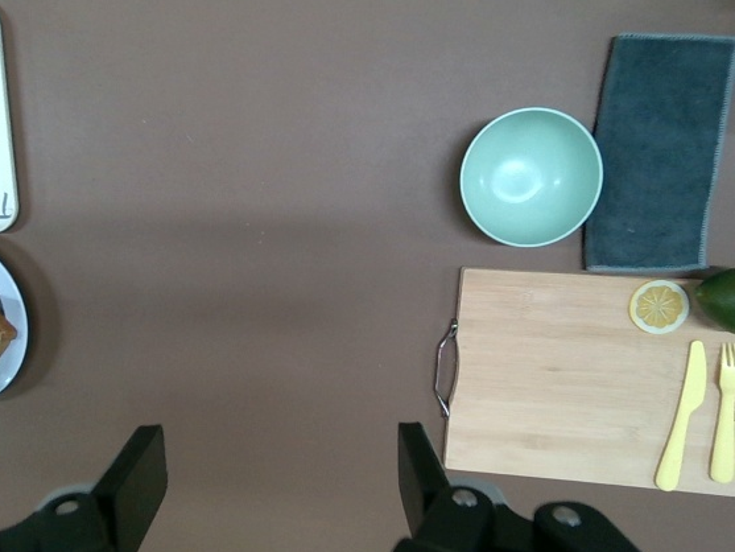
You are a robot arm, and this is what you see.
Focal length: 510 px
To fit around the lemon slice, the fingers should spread 0.058 meters.
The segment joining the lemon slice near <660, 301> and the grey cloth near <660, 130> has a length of 0.177 meters.
